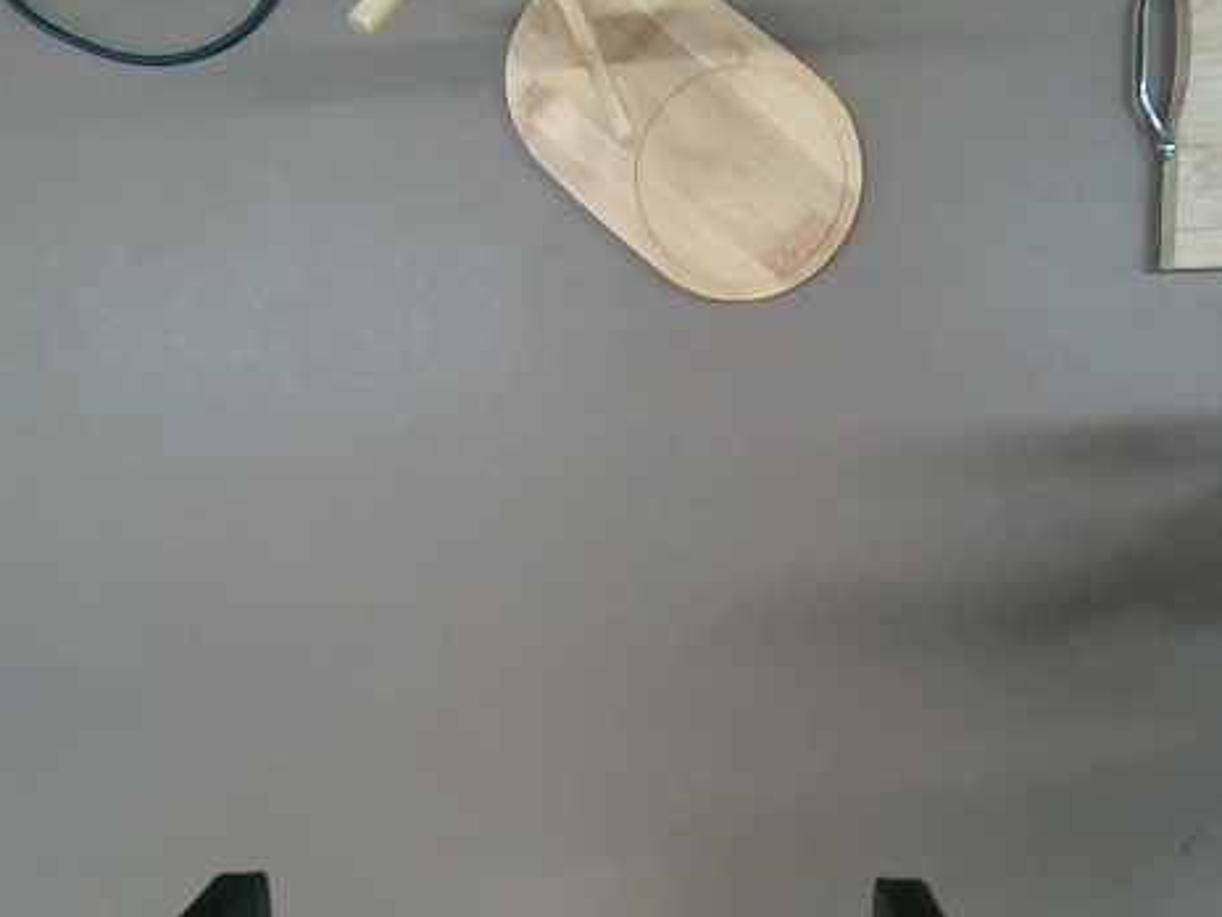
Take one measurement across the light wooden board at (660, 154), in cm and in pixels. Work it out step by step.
Real span ≈ 13.6 cm
Opposite edges: (605, 222), (763, 32)
Span in pixels = √((763 - 605)² + (222 - 32)²) = 247 px
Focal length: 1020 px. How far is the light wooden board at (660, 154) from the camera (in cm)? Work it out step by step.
Depth = focal length · real span / span in pixels = 1020 · 13.6 / 247 = 56.2 cm
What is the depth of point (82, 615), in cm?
63.7
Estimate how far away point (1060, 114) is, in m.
0.578
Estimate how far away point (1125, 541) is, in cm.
61.9
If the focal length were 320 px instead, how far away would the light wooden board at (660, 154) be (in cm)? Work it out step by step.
Depth = focal length · real span / span in pixels = 320 · 13.6 / 247 = 17.6 cm
